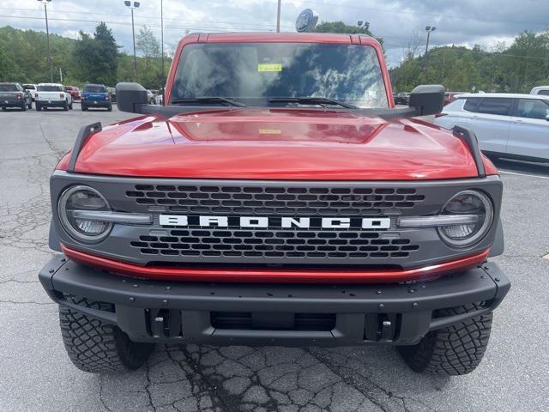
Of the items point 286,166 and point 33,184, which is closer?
point 286,166

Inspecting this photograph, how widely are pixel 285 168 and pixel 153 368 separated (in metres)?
1.64

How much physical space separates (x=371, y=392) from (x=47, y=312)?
94.9 inches

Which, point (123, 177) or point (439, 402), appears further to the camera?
point (439, 402)

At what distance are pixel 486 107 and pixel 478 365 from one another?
9.37 metres

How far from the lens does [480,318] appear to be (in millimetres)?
2338

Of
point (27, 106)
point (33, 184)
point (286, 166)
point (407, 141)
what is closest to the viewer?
point (286, 166)

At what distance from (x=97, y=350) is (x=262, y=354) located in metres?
1.01

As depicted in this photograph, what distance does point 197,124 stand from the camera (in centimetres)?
246

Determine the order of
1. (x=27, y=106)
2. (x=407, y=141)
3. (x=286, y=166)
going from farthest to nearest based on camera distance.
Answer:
(x=27, y=106), (x=407, y=141), (x=286, y=166)

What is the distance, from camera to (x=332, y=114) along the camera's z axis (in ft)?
9.56

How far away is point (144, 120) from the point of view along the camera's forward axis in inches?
111

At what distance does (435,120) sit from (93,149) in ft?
36.8

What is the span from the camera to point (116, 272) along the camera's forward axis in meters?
2.01

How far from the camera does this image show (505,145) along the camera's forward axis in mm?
10062

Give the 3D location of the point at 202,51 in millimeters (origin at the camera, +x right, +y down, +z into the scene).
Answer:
(-583, -1253, 3629)

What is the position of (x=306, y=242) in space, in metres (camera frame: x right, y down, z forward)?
(0.14, 0.16, 1.91)

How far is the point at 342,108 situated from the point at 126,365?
2.19 metres

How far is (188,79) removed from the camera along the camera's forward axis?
11.7 ft

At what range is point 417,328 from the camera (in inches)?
76.8

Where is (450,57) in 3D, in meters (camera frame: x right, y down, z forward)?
(22.14, -18.70, 56.00)

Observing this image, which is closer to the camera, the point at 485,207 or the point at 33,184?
the point at 485,207

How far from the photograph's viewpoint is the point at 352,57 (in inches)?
141
